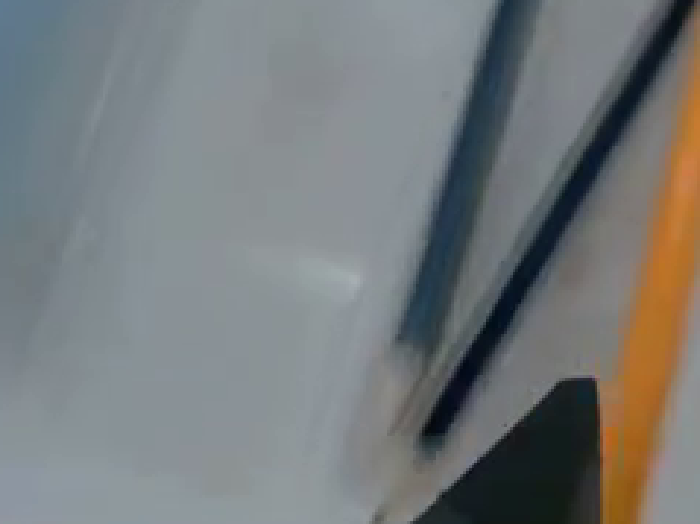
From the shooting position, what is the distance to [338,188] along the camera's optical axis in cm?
17.1

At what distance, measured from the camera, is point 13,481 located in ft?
0.584

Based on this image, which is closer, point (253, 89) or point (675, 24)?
point (675, 24)

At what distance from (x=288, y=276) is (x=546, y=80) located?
5.6 cm

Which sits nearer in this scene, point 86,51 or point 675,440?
point 675,440

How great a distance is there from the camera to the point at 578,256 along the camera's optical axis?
0.516 feet

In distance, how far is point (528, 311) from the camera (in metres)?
0.158

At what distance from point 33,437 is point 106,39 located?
0.070 meters

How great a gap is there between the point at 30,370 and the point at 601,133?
10.5cm

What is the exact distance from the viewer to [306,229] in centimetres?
17.2

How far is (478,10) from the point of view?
0.553ft

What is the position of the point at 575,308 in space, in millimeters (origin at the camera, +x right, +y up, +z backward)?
(38, -8, -156)

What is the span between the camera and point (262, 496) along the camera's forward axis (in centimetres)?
16.4

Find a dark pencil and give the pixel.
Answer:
[575,191]

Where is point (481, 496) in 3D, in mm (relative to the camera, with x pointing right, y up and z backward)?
(11, -19, -75)

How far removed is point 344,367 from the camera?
0.165 m

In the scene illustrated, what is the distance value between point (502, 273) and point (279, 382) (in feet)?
0.137
